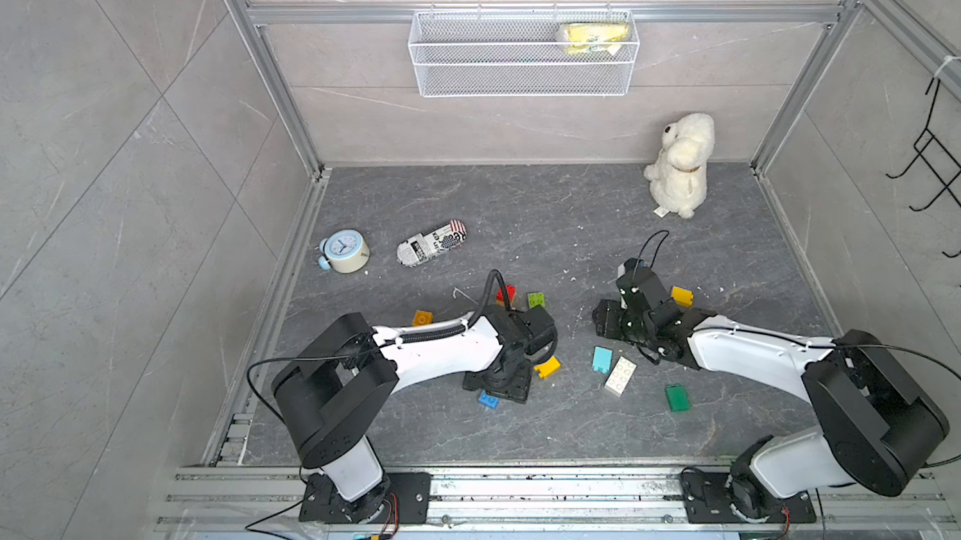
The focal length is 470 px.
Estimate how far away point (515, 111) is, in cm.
113.9
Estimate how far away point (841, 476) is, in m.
0.50
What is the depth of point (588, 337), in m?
0.93
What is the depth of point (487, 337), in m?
0.60
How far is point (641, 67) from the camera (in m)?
1.05
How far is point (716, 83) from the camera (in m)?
1.08
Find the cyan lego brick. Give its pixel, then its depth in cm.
(603, 357), 89.2 cm
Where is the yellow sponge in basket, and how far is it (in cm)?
(585, 37), 86.4 cm
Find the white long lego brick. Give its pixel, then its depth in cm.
(617, 381), 85.5 cm
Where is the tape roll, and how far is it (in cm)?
(346, 252), 101.0 cm
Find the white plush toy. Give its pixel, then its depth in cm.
(678, 177), 106.6 cm
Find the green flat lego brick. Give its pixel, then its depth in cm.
(677, 396), 84.4 cm
